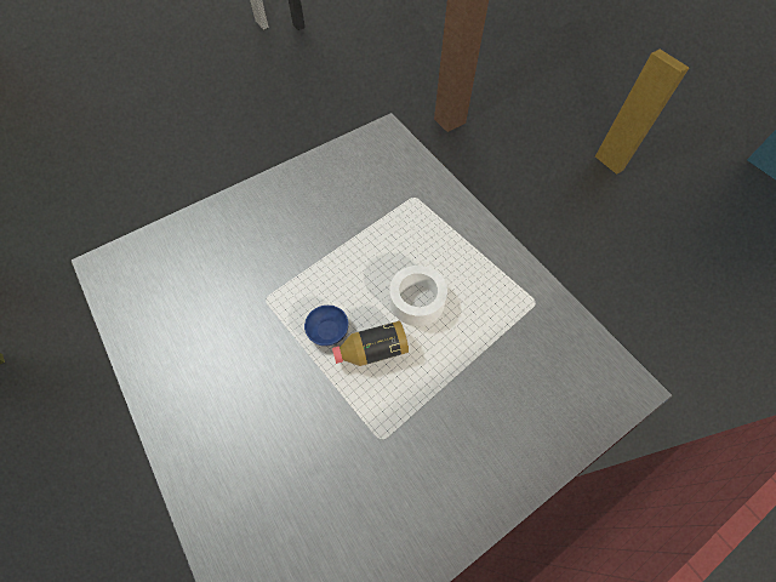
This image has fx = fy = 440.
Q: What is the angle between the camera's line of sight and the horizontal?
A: 61 degrees
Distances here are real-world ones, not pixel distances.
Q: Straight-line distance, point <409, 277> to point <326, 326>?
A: 192 mm
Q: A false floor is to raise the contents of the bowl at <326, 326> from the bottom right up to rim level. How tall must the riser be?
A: 27 mm
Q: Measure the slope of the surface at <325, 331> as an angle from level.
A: 1 degree
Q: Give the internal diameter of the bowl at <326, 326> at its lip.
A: 80 mm
